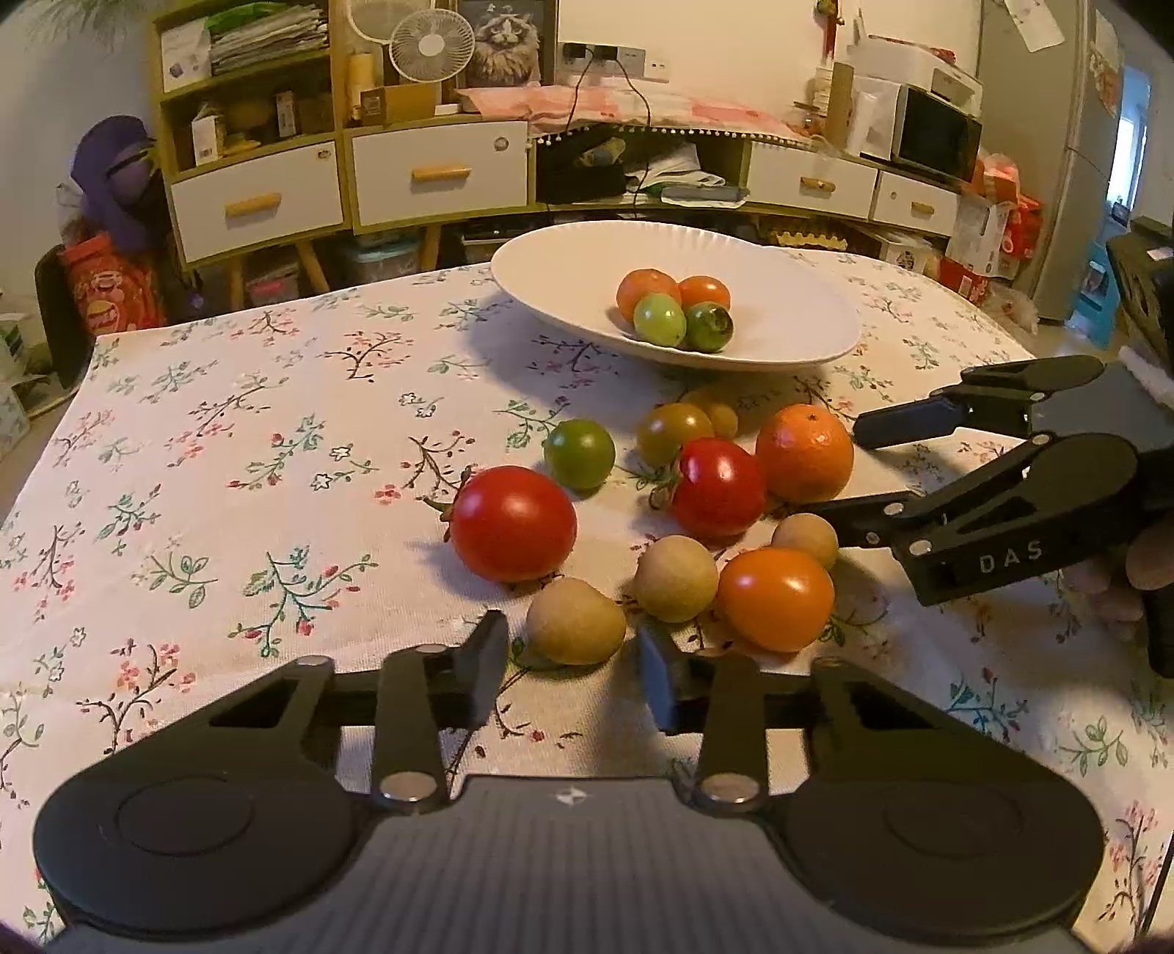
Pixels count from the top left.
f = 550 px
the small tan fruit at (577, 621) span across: 3 cm.
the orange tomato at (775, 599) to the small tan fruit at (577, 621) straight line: 6 cm.
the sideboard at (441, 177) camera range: 94 cm.
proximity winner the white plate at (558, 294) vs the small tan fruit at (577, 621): The small tan fruit.
